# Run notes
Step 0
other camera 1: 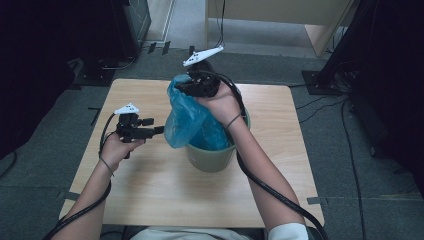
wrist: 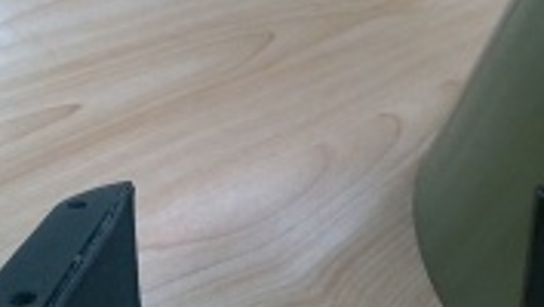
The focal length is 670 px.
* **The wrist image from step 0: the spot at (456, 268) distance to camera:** 219 millimeters
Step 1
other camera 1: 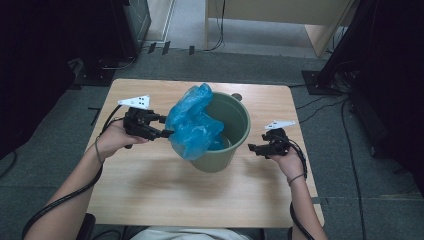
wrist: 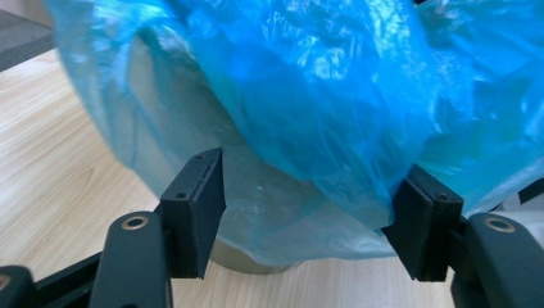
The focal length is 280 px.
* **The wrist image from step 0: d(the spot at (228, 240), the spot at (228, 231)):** 4 millimeters
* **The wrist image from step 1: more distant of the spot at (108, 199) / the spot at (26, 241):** the spot at (108, 199)
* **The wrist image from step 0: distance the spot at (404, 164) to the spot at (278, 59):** 70 millimeters
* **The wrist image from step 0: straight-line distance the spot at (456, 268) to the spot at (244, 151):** 86 millimeters
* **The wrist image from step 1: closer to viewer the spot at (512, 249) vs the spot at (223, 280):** the spot at (512, 249)
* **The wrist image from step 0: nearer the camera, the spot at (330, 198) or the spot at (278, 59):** the spot at (330, 198)
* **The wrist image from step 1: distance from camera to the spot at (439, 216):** 69 millimeters
